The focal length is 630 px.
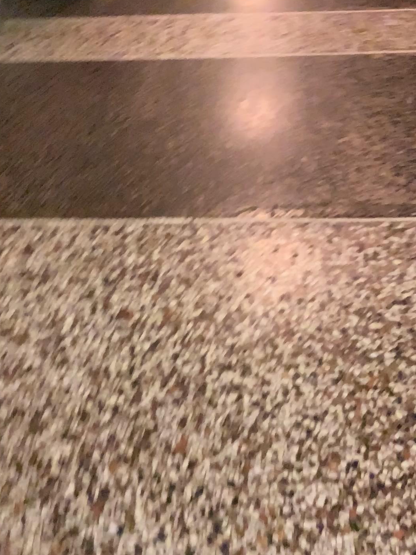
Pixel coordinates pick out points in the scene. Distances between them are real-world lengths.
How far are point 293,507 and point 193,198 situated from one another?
2.75ft

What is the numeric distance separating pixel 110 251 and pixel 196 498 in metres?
0.66

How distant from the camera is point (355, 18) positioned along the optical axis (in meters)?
2.24

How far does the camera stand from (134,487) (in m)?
1.19

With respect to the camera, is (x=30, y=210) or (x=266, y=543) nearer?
(x=266, y=543)

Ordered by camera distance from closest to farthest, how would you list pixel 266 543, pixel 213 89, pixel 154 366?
1. pixel 266 543
2. pixel 154 366
3. pixel 213 89

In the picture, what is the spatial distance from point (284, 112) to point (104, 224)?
2.21 feet

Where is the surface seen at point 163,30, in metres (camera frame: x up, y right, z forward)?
(0.89, -0.16, 2.24)

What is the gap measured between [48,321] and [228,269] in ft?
1.45

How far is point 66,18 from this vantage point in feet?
7.56

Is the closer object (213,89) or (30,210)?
(30,210)

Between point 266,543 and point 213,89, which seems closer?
point 266,543

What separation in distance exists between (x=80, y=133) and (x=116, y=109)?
148 mm

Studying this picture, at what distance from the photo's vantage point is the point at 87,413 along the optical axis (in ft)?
4.23

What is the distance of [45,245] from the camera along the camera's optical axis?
62.4 inches

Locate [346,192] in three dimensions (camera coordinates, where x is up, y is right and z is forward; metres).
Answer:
(0.22, 0.36, 1.66)

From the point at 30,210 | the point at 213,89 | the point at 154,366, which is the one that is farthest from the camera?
the point at 213,89

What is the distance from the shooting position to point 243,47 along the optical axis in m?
2.14

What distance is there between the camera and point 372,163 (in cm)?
173

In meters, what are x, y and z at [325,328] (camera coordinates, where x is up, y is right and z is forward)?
(-0.11, 0.26, 1.40)

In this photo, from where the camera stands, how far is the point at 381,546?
43.7 inches

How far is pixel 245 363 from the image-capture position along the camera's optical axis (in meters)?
1.36

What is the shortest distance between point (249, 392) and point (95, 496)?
368mm
